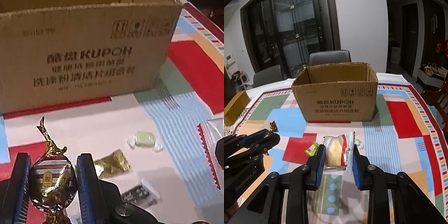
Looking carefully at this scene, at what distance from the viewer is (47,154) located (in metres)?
0.12

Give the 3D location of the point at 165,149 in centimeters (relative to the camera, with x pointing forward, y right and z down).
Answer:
(32.8, 7.0, 4.9)

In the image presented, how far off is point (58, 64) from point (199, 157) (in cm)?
21.8

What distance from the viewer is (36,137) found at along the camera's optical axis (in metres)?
0.30

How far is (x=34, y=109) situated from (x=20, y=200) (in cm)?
25.6

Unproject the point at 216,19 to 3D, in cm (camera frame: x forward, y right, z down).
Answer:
(77.1, 36.0, -29.3)

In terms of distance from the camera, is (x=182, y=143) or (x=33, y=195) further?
(x=182, y=143)

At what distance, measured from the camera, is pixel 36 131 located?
0.31 metres

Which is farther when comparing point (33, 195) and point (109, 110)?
point (109, 110)

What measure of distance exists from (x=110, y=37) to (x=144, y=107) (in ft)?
0.42

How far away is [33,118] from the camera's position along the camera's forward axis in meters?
0.32

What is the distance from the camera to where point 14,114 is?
316 mm

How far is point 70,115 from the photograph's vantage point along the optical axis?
0.33 metres

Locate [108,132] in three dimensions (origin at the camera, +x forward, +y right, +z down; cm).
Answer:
(32.8, -0.4, 2.6)

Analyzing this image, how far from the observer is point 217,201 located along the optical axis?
0.962 ft

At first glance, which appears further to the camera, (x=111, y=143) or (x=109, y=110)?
(x=109, y=110)

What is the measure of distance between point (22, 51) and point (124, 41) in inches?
4.52

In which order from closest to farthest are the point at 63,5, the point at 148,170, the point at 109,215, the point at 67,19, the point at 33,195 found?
1. the point at 109,215
2. the point at 33,195
3. the point at 67,19
4. the point at 148,170
5. the point at 63,5

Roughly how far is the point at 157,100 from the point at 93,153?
0.14 metres

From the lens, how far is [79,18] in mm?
239

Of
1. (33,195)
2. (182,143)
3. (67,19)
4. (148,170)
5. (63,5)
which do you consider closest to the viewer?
(33,195)

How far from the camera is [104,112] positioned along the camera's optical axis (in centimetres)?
34.8

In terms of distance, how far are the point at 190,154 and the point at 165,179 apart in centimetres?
5.7
